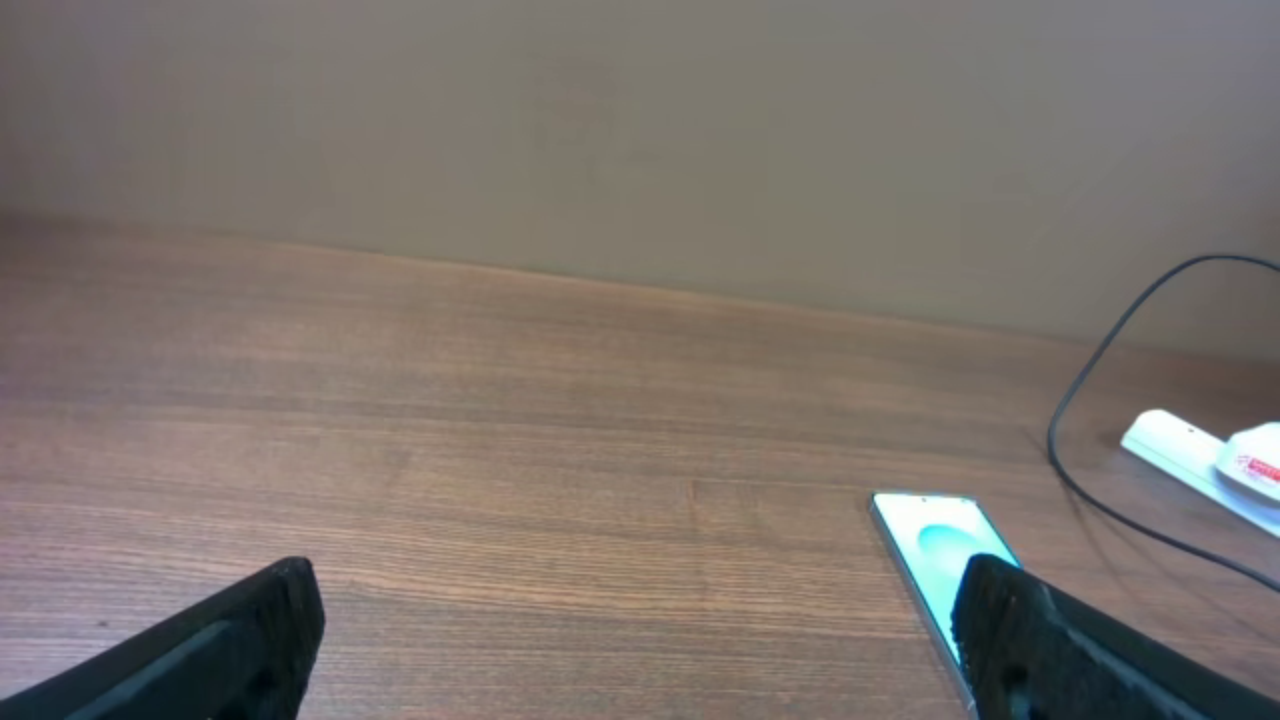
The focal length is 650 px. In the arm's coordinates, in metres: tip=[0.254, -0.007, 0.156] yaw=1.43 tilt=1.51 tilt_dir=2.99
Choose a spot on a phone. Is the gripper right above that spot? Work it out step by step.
Phone: pixel (935, 527)
Going straight down, the gripper lands: below the image
Gap right in the image ~ 0.202 m
Gap up in the image ~ 0.216 m
Image right, in the arm's axes = (cos(yaw), sin(yaw)) = (cos(1.43), sin(1.43)) = (0.140, 0.990)
Image up, in the arm's axes = (-sin(yaw), cos(yaw)) = (-0.990, 0.140)
Move = gap right * image right + gap up * image up = 0.202 * (0.140, 0.990) + 0.216 * (-0.990, 0.140) = (-0.186, 0.230) m
Goal = tip + move = (0.254, -0.007) + (-0.186, 0.230) = (0.068, 0.223) m
Distance to move = sqrt((-0.186)**2 + 0.230**2) = 0.296 m
Lined up (within 0.02 m)? 0.296 >= 0.02, so no
